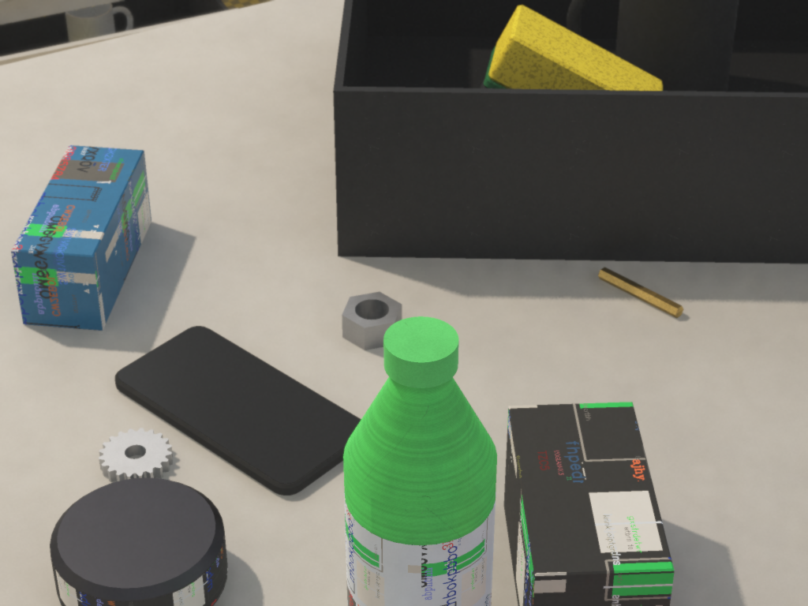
Prompt: How much extra depth does the surface at <776, 88> have over the surface at <102, 271>?
Response: The surface at <776, 88> sits 242 millimetres further back.

Prompt: How much extra depth does the surface at <565, 396> have over the bottle at <420, 481>?
Response: The surface at <565, 396> sits 283 millimetres further back.

Prompt: How much extra depth does the surface at <590, 30> have over the box at <82, 237>?
Response: The surface at <590, 30> sits 308 millimetres further back.

Prompt: How much extra depth does the surface at <213, 34> have over the surface at <28, 192>?
Response: The surface at <213, 34> sits 182 millimetres further back.

Prompt: Compute the depth of the surface at <417, 91> in camera coordinates.
Response: Looks like 1009 millimetres.

